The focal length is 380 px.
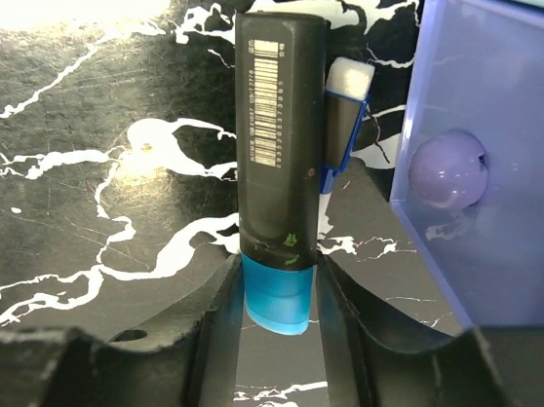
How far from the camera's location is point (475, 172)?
86 mm

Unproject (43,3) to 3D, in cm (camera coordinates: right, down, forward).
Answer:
(-5.6, -4.9, 9.6)

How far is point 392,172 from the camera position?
13.7 centimetres

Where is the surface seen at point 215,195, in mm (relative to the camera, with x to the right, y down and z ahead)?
(-19, -3, 133)

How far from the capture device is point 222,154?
124mm

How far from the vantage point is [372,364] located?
5.4cm

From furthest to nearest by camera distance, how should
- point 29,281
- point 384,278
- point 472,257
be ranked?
point 384,278 > point 29,281 > point 472,257

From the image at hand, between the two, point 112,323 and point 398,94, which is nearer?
point 398,94

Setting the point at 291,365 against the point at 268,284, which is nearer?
the point at 268,284

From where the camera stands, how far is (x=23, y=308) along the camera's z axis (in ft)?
0.498

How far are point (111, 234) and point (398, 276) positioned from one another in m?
0.120

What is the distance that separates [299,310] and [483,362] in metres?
0.108

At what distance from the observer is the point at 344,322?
0.081m

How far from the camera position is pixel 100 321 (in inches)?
6.37

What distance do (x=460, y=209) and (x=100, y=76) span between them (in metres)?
0.104

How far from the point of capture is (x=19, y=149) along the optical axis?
11.6cm

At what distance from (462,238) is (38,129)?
12.3cm

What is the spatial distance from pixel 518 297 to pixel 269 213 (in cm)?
6.8

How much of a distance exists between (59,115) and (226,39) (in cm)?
5.3

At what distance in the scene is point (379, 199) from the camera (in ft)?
0.469

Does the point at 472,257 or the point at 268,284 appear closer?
the point at 472,257

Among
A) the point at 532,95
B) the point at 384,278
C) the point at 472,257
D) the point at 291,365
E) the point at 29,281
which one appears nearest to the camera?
the point at 532,95

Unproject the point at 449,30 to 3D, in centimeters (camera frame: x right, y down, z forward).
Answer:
(4.5, -4.4, 9.5)
